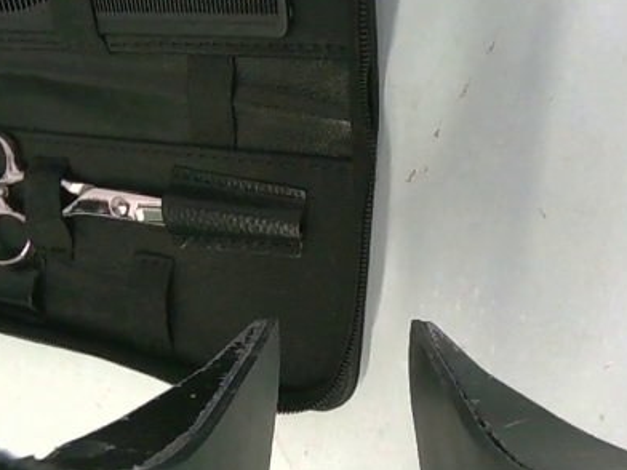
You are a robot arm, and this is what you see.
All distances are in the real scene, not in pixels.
Going straight from pixel [93, 346] to pixel [160, 120] covers 3.9 in.
In the real scene, pixel [386, 24] and pixel [416, 165] are separated by 1.8 in, point to point.
The offset in depth of pixel [405, 464] relative to pixel [386, 24] is 1.3 in.
The distance from the camera to pixel [93, 346] is 10.3 in.
The straight-line distance between pixel [2, 119] and pixel [405, 464] is 8.3 in.
Pixel [416, 165] appears at a camera distance of 7.9 in.
Pixel [2, 119] lies at roughly 10.2 in from the camera.
Measured from the camera, pixel [160, 120] is 9.0 in away.
